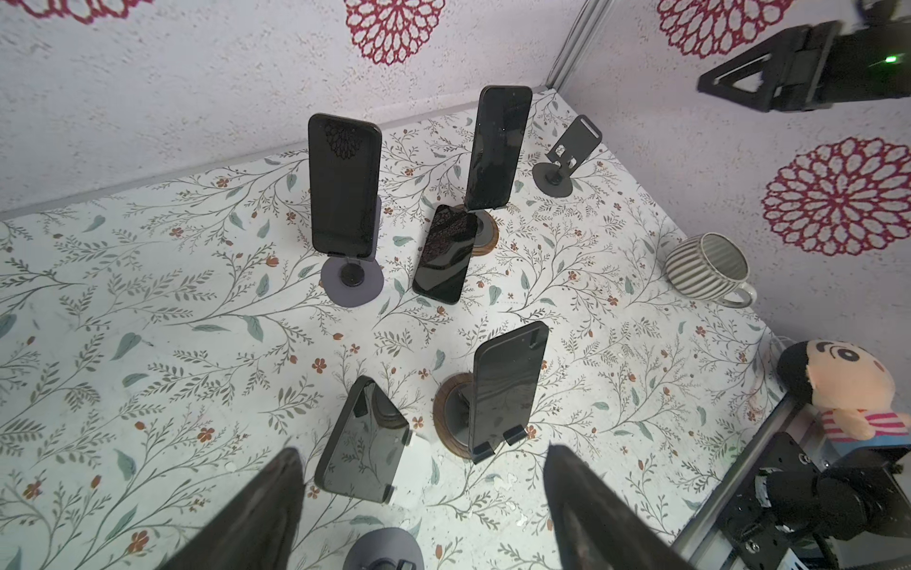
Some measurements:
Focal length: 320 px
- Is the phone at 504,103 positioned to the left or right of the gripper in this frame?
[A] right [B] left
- [A]
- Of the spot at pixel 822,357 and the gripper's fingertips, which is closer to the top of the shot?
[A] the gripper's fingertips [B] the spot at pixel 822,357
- [B]
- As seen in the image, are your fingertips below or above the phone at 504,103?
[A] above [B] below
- [B]
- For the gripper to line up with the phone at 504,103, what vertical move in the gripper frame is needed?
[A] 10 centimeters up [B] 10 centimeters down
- [A]
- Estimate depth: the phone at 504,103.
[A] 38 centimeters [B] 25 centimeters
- [A]
